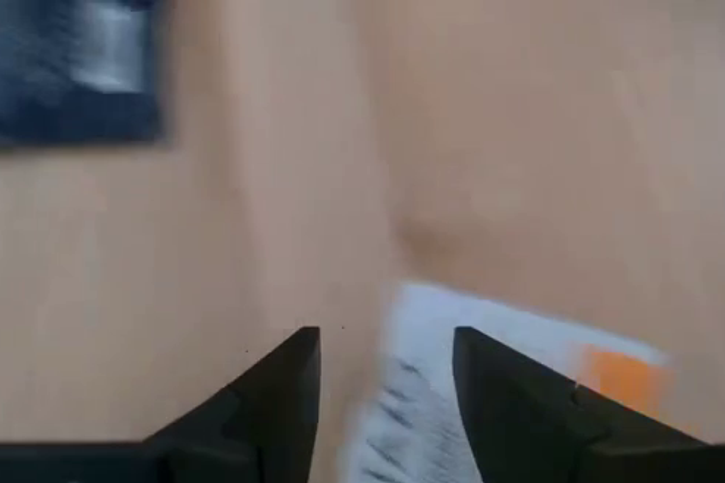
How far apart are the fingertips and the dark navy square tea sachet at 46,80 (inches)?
Roughly 5.3in.
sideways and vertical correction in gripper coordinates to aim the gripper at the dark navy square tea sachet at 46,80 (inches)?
4.1in left; 2.4in up.
